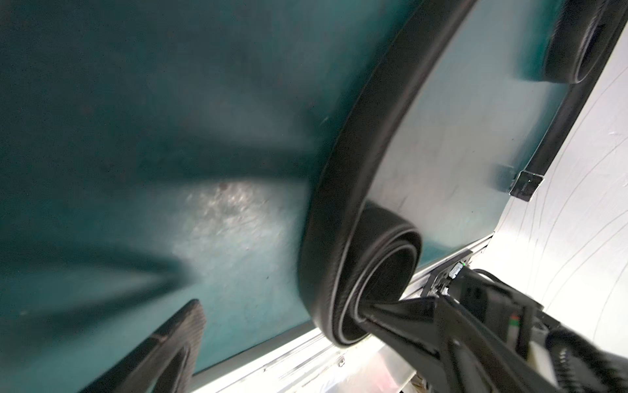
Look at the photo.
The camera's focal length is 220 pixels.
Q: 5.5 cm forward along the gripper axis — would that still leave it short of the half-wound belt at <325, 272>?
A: No
